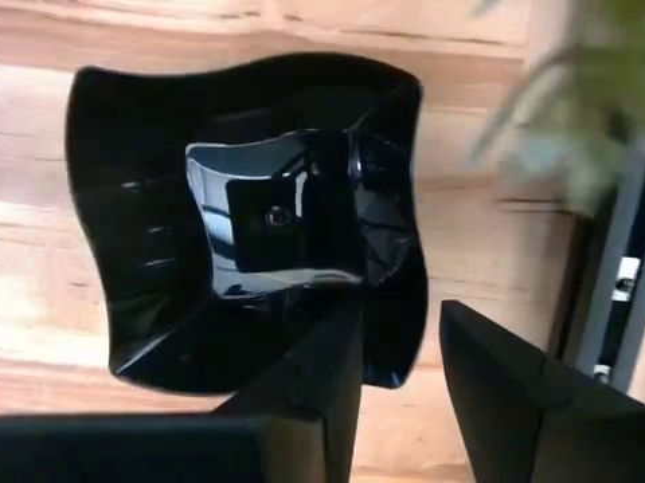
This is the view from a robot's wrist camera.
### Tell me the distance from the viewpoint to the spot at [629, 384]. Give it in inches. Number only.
5.4

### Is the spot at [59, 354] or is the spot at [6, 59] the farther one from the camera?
spot at [59, 354]

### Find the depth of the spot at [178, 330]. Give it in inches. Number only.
5.9

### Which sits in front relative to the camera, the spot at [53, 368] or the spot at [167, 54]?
spot at [167, 54]

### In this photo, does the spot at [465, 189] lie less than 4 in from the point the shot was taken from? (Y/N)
N

